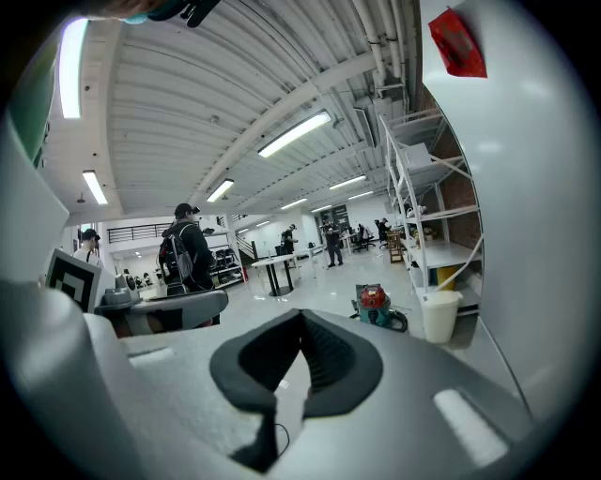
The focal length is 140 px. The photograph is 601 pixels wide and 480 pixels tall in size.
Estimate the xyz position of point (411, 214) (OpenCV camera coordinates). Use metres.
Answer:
(1.190, -0.278, 1.316)

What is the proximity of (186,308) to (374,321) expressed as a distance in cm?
142.0

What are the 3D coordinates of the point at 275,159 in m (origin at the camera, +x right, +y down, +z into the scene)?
(-0.605, -1.766, 2.859)

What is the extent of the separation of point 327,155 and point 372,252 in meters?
3.683

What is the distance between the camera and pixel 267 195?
14.313 feet

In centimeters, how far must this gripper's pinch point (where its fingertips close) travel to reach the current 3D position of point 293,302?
247.0

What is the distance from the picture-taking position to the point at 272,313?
6.775ft

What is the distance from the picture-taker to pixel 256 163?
110.61 inches

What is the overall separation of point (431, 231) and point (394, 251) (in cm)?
178.8

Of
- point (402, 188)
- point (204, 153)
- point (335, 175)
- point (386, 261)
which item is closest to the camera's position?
point (402, 188)

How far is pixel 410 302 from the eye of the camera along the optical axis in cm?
142.6

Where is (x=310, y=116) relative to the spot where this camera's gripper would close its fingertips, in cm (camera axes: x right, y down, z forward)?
(9.9, -159.3, 133.6)

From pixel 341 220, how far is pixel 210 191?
14.665 ft

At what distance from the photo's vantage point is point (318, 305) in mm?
2068

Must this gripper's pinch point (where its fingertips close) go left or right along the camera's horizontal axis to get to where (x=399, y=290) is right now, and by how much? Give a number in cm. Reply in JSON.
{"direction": "right", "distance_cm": 145.4}

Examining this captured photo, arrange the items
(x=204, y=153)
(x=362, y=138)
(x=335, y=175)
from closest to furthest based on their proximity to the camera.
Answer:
1. (x=204, y=153)
2. (x=362, y=138)
3. (x=335, y=175)

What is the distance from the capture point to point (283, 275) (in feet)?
14.607

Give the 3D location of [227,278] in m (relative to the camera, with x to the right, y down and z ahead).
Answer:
(-2.436, 1.279, 4.186)

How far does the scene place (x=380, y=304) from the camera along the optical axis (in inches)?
43.27

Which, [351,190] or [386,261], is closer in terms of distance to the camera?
[386,261]

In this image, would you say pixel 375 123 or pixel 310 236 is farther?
pixel 310 236

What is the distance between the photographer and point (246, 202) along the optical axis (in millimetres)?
4743

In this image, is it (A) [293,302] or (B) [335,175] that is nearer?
(A) [293,302]

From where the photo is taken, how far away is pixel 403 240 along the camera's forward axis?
255.3cm

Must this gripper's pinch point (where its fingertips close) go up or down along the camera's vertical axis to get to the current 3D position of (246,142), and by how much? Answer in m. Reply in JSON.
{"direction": "up", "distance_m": 1.576}

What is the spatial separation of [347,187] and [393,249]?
2.731m

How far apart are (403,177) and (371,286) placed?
1.086 metres
